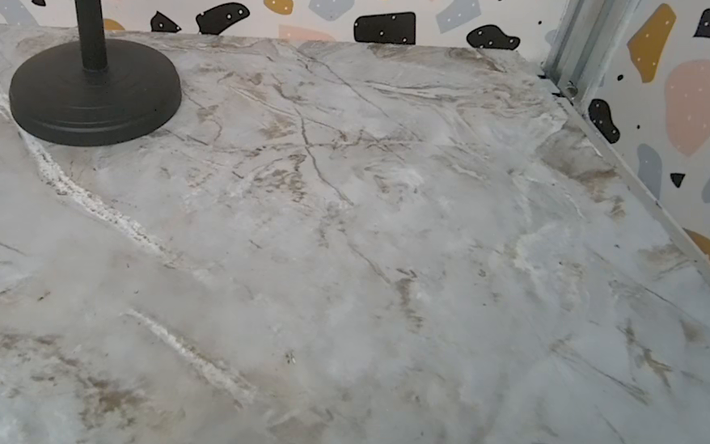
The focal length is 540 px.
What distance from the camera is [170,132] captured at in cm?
33.7

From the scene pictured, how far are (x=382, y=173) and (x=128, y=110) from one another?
164mm

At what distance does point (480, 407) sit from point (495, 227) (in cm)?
11.2

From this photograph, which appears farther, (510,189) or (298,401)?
(510,189)

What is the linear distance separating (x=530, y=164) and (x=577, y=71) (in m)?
0.191

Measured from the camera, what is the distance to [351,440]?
0.726ft

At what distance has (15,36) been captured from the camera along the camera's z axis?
388 mm

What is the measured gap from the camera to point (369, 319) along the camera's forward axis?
26.4 cm

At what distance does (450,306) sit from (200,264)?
124 millimetres

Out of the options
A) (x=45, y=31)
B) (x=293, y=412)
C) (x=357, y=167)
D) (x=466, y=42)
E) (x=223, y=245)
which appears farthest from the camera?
(x=466, y=42)

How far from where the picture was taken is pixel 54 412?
7.86 inches

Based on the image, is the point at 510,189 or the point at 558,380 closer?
the point at 558,380

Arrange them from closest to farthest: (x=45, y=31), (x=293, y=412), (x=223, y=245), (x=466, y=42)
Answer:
(x=293, y=412) → (x=223, y=245) → (x=45, y=31) → (x=466, y=42)

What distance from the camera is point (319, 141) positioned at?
1.179 feet

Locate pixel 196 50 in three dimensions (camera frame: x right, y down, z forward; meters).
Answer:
(-0.131, -0.132, 0.420)

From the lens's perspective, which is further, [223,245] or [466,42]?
[466,42]

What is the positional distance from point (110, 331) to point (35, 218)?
8.4 centimetres

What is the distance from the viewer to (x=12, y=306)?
226 millimetres

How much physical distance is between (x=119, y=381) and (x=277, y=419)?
0.216 feet

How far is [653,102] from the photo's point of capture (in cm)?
47.4

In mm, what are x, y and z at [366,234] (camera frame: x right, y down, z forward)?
(3, 6, 306)

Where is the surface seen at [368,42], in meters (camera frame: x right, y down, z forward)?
(0.009, -0.156, 0.501)

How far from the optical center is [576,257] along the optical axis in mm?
325
